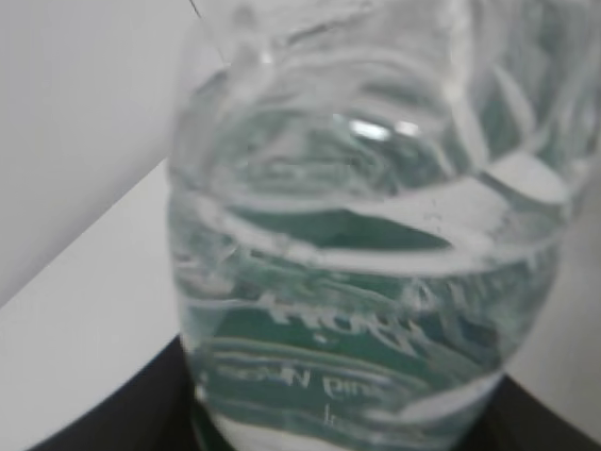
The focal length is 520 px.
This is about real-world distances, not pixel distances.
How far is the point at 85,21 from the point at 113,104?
0.061 meters

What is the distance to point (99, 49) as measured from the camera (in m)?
0.390

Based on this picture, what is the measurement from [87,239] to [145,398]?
33.4 cm

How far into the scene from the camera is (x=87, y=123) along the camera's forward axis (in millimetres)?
392

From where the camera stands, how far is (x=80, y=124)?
0.388 m

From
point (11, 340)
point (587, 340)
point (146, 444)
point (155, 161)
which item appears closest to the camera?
point (146, 444)

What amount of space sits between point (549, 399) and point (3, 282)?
34.1 centimetres

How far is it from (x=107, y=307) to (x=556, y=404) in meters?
0.237

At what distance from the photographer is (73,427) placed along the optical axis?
7.6cm

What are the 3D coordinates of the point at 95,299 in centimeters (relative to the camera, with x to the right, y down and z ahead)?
(-12.2, 4.4, 31.9)

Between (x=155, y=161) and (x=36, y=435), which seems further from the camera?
(x=155, y=161)

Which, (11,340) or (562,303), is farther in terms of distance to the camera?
(11,340)

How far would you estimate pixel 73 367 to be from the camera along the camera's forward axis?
27.5cm

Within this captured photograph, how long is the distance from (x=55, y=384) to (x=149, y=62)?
26.0 centimetres

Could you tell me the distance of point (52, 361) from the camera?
0.944ft

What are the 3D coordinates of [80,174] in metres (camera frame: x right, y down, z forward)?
(-0.163, -0.038, 0.393)

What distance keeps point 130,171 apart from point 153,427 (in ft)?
1.227

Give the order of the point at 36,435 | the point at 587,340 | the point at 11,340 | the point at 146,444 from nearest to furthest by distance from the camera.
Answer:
the point at 146,444
the point at 587,340
the point at 36,435
the point at 11,340

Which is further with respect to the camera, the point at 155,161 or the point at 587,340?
the point at 155,161

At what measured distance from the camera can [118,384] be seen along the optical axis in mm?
249

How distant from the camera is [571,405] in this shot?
15.6cm

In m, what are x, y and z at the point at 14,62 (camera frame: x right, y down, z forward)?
(-0.188, -0.108, 0.348)

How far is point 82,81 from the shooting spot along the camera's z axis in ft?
1.260
